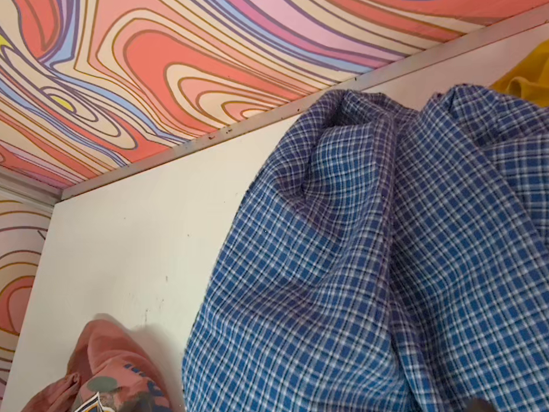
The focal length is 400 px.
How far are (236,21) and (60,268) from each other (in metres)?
0.49

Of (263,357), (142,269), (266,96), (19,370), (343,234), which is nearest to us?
(263,357)

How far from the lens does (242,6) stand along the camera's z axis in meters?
0.40

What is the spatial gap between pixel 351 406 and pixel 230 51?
381 mm

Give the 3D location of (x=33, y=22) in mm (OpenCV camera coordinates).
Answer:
(-260, -188, 447)

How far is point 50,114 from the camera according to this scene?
592 mm

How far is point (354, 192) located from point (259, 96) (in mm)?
333

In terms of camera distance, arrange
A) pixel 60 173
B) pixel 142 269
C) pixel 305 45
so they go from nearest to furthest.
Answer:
pixel 305 45
pixel 142 269
pixel 60 173

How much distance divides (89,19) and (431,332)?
1.449 feet

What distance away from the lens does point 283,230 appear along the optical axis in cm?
21.0

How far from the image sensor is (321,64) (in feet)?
1.51

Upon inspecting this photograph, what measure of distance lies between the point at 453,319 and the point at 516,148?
3.14 inches

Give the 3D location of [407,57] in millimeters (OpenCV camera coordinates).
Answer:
(145, -150, 418)

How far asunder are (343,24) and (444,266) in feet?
0.97

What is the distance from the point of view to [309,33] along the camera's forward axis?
0.42 m

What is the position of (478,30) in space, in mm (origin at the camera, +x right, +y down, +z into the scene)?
(205, -165, 382)

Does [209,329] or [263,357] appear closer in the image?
[263,357]

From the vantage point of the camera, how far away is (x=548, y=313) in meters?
0.15

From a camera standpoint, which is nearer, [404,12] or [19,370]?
[404,12]

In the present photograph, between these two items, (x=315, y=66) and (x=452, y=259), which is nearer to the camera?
(x=452, y=259)

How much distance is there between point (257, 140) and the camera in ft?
1.66

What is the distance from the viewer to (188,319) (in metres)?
0.47

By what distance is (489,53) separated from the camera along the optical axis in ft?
1.17
